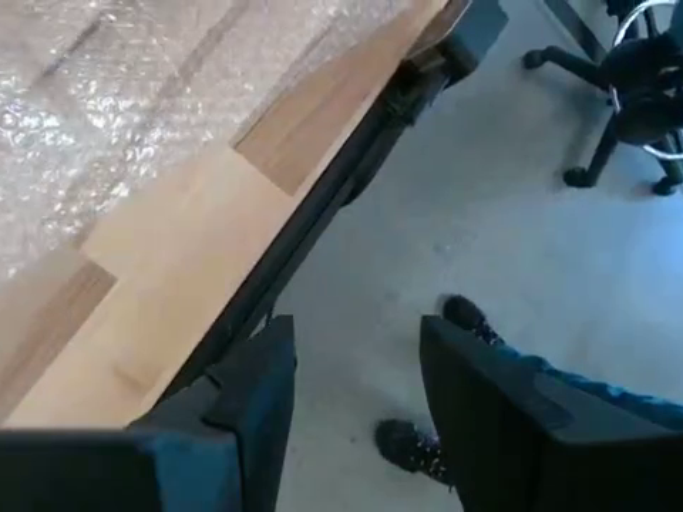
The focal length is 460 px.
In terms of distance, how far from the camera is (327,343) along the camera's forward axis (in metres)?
1.103

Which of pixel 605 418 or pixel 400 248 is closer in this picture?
pixel 605 418

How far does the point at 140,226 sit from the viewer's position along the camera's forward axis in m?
0.230

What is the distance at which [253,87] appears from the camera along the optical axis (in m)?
0.255

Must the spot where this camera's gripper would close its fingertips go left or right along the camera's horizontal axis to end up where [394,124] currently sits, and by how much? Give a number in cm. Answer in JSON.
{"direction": "right", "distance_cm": 2.7}

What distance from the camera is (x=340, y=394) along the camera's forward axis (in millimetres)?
1114

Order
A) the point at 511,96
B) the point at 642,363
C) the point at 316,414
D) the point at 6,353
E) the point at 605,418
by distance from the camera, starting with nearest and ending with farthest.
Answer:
1. the point at 605,418
2. the point at 6,353
3. the point at 316,414
4. the point at 511,96
5. the point at 642,363

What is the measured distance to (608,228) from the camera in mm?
1470

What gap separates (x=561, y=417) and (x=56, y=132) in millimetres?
241

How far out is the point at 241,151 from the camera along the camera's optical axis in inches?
9.91

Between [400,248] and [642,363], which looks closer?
[400,248]

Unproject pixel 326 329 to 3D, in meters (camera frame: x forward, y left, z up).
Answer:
(1.101, 0.037, -0.175)

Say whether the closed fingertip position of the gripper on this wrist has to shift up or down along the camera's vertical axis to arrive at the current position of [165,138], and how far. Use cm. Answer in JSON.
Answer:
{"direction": "up", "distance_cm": 8.1}

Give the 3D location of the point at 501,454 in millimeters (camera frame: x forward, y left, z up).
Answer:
(70, -24, -30)

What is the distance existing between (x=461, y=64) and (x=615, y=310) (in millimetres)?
1482

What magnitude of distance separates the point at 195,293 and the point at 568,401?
205mm

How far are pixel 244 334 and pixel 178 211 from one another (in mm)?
75

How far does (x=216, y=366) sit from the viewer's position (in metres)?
0.077

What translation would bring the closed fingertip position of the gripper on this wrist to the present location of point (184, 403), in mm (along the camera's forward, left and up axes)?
(-46, 27, -1)

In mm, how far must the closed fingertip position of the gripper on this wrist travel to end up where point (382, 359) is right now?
1078

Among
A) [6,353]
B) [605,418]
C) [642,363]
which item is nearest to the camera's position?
[605,418]

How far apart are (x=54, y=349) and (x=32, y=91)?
124mm

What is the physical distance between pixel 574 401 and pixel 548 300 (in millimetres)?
1425

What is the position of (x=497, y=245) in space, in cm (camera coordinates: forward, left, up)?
(130.1, -43.0, 3.0)

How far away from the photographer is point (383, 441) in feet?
3.728

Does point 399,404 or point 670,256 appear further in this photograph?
point 670,256

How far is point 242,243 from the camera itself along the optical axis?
25.1 centimetres
